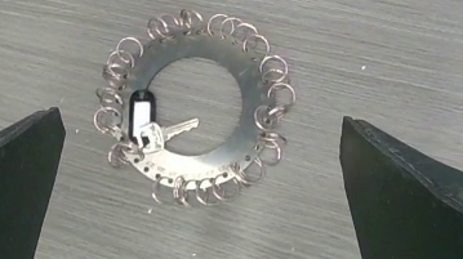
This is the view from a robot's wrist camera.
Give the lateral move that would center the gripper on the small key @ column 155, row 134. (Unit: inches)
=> Close to 1.6 in left.
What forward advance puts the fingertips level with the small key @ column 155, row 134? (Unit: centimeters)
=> Around 14.8 cm forward.
